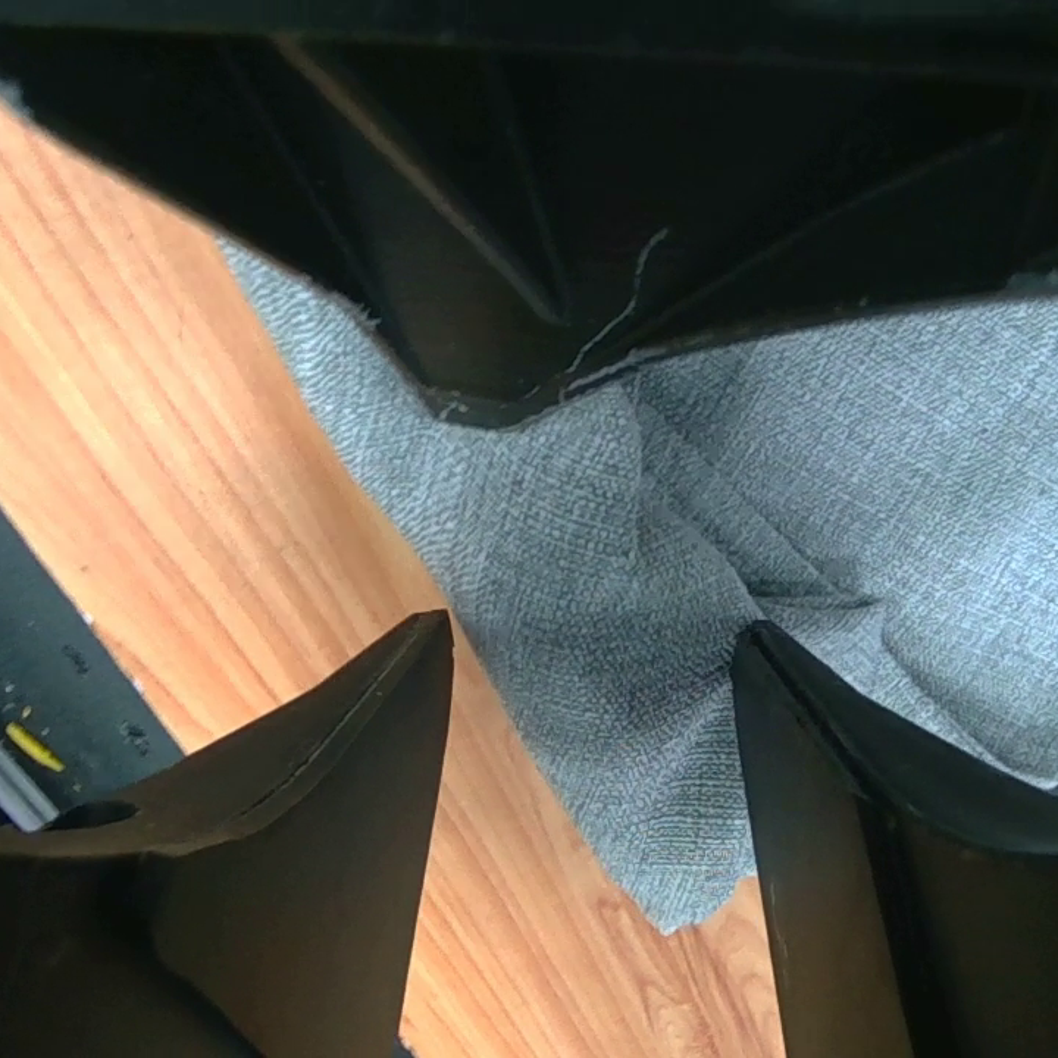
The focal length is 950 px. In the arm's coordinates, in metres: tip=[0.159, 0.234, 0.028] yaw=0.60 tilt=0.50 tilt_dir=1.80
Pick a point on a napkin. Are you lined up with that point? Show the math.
Napkin: pixel (989, 463)
Spot straight below the gripper: (589, 634)
Error right in the image ≈ 0.075 m
Error up in the image ≈ 0.017 m
Image right, in the arm's axes = (cos(yaw), sin(yaw)) = (cos(0.60), sin(0.60)) = (0.825, 0.565)
Image up, in the arm's axes = (-sin(yaw), cos(yaw)) = (-0.565, 0.825)
Move = error right × image right + error up × image up = 0.075 × (0.825, 0.565) + 0.017 × (-0.565, 0.825) = (0.052, 0.056) m
Target = tip + move = (0.159, 0.234) + (0.052, 0.056) = (0.211, 0.290) m
Distance to move = √(0.052² + 0.056²) = 0.076 m
Lined up (within 0.02 m)? 0.076 ≥ 0.02, so no
